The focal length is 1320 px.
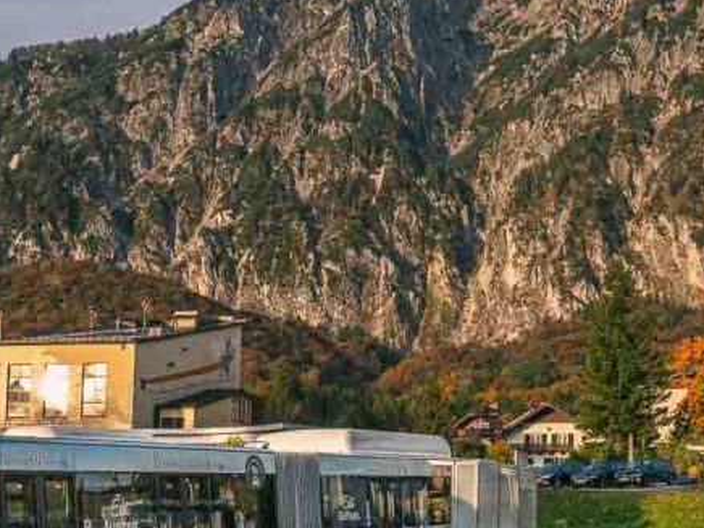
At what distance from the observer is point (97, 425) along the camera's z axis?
2601 inches

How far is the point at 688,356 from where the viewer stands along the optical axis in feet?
229

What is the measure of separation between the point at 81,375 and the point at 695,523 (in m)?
32.0

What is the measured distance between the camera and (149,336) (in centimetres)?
6728

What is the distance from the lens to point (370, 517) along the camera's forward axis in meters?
28.6

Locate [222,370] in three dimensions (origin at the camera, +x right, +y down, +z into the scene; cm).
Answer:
(-711, 592, 7339)

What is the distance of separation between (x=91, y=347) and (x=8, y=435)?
48.0 m

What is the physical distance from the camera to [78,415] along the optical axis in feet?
219

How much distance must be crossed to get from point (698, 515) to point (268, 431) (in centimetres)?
2632

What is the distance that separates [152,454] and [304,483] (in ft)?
16.6

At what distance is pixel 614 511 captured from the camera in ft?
173

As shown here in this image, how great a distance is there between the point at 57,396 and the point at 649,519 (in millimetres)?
30843

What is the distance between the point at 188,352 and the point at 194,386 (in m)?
1.84

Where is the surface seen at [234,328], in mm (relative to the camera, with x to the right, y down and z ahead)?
(-6547, 3689, 75191)

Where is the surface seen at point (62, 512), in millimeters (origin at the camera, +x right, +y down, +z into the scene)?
(-4289, 3708, 19859)

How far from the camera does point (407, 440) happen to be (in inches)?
1211

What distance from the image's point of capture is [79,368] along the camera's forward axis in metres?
67.1

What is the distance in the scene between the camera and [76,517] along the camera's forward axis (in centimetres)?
2012
